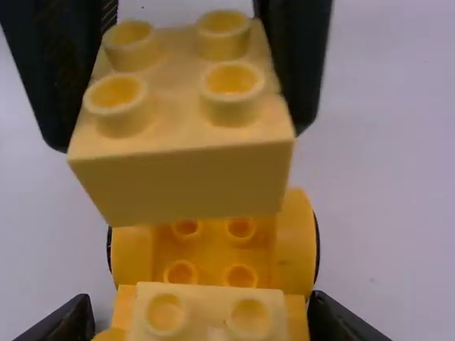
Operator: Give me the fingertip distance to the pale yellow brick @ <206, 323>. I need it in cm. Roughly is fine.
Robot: approx 4 cm
